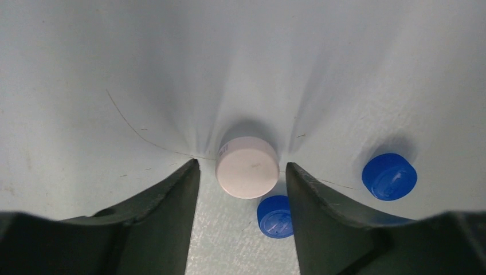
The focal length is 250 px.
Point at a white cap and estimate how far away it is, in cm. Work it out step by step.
Pixel: (247, 164)
Edge pixels: (216, 167), (278, 167)
Size in the image = 278 − 216 = 62 px
Actual size ≈ 3.8 cm
Depth = focal length × actual size ÷ size in the image = 250 × 3.8 ÷ 62 = 15.3 cm
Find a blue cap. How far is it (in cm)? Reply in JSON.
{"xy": [274, 207], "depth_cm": 16.6}
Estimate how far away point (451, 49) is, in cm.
13.0
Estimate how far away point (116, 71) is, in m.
0.13
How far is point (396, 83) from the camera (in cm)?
13.8
